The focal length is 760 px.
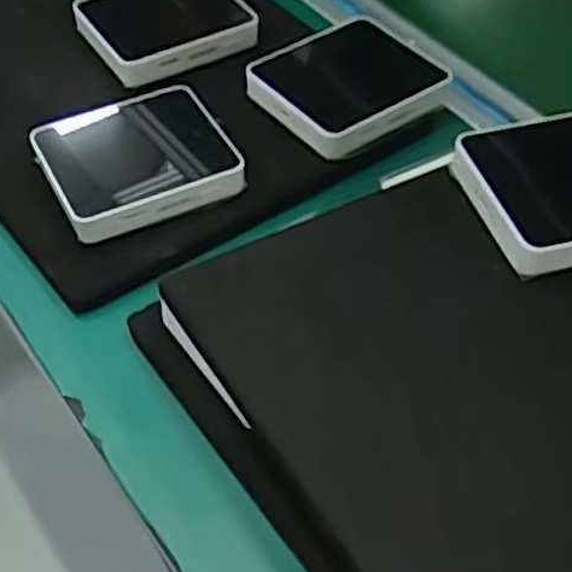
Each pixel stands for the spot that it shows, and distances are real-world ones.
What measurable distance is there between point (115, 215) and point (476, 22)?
0.47m

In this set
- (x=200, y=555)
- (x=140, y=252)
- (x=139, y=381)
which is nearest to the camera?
(x=200, y=555)

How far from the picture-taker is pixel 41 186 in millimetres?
439

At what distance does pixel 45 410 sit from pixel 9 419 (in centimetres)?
6.0

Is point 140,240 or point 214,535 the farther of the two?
point 140,240

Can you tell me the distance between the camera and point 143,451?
0.33 meters

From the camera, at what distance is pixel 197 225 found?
1.367 ft

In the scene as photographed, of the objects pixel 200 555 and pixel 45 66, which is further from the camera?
pixel 45 66

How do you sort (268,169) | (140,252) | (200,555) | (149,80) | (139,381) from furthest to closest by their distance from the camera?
(149,80)
(268,169)
(140,252)
(139,381)
(200,555)

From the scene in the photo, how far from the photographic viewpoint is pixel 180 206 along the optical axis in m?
0.41

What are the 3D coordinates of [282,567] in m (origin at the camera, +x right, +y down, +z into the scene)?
(-0.001, 0.115, 0.297)

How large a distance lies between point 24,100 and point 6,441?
2.723 ft

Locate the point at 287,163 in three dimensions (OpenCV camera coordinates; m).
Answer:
(0.000, -0.068, 0.449)

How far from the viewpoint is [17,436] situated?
3.939 feet

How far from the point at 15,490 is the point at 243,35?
2.968 ft

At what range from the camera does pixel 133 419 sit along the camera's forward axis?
34.6 cm

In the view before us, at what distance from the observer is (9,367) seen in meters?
1.27

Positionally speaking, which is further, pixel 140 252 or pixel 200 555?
pixel 140 252

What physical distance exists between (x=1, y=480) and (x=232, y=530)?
38.74 inches

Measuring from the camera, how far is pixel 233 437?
0.34m

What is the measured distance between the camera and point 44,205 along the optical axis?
430 millimetres

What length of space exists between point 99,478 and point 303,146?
889 mm

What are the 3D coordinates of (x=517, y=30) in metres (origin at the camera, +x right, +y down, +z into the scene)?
(0.206, -0.225, 0.739)
